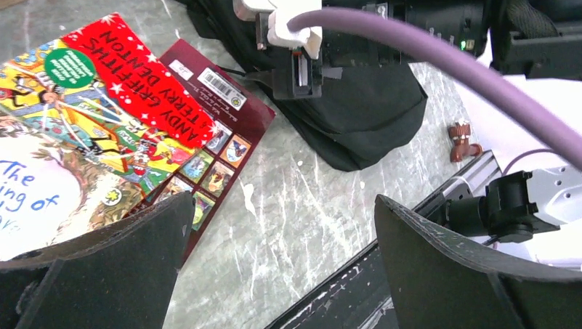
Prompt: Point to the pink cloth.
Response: not in the image

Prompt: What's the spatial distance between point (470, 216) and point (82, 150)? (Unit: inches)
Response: 19.9 inches

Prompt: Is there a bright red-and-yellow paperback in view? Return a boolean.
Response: true

